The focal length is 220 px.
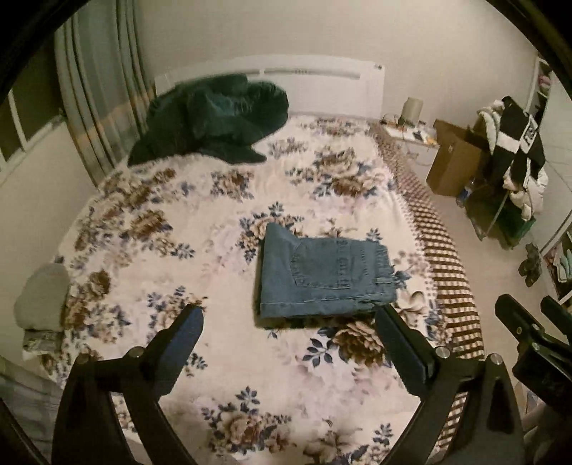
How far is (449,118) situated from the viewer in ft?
3.858

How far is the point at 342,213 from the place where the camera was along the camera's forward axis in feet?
1.974

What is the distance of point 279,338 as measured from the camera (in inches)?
15.22

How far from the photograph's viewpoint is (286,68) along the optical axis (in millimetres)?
1107

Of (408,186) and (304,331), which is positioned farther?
(408,186)

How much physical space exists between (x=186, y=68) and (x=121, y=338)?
5.422 feet

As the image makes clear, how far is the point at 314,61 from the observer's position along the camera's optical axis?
3.470 ft

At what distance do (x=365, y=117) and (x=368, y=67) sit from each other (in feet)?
1.235

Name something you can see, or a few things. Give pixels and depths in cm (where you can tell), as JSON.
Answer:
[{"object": "blue denim pants", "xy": [322, 279], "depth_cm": 42.2}, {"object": "white headboard", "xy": [322, 79], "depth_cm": 113.7}, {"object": "floral bedspread", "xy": [161, 272], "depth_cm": 47.8}, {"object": "grey pillow", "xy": [43, 297]}, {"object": "dark green blanket", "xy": [215, 118], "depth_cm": 80.9}]

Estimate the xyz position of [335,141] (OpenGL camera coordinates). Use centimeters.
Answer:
(22.6, 46.0, -93.4)

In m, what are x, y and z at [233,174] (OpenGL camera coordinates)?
(-0.185, 0.233, -0.731)

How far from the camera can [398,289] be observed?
0.435 meters

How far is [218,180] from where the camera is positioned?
71.0 centimetres

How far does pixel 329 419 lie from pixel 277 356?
155 mm

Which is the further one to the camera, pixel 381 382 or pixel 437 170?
pixel 437 170

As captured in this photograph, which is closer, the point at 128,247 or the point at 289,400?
the point at 289,400

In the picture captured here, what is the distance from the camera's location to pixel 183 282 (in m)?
0.461

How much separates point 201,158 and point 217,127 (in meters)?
0.158
